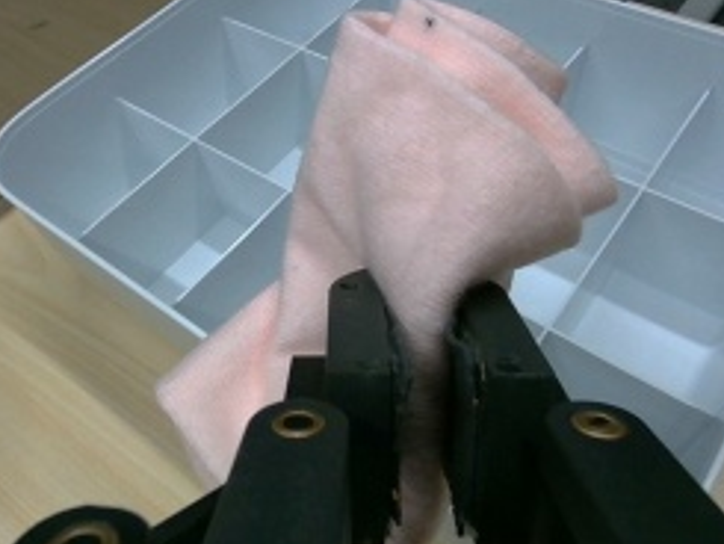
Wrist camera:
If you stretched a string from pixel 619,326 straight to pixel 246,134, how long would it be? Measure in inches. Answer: 8.0
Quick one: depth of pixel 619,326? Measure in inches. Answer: 11.4
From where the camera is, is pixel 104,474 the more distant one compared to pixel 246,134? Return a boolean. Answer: false
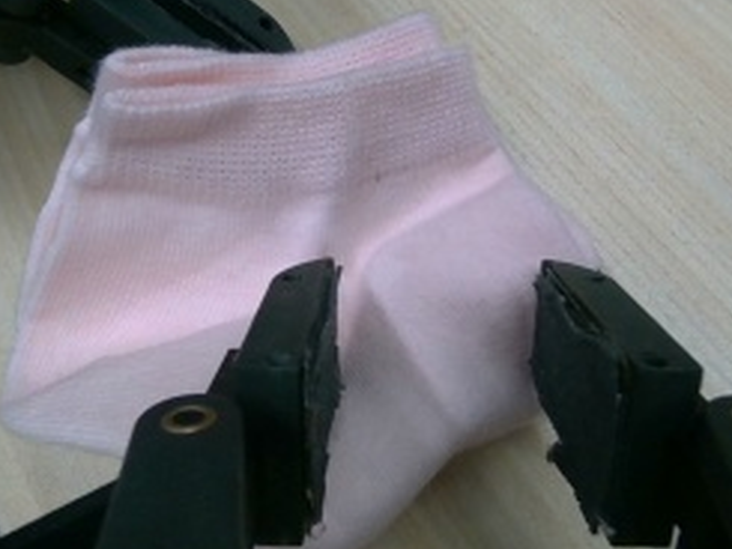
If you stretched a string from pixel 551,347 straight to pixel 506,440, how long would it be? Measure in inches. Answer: 1.5
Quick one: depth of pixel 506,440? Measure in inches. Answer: 4.6
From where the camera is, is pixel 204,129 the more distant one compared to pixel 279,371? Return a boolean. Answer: true
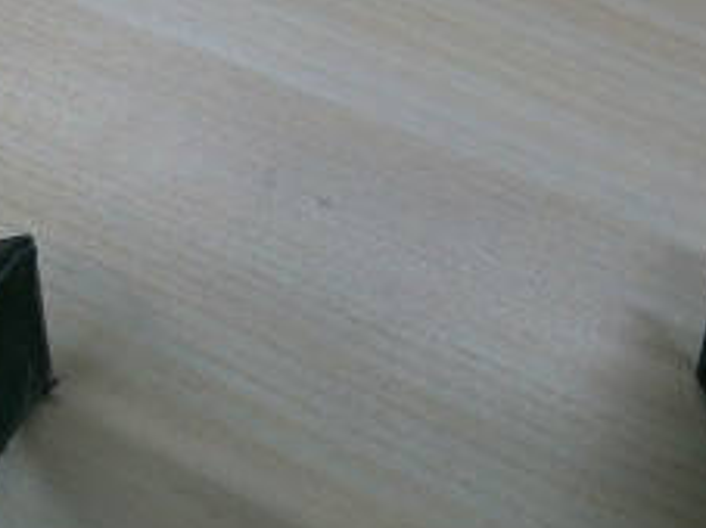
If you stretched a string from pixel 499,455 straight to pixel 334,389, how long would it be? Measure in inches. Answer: 0.9
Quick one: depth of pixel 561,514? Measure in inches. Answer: 3.7
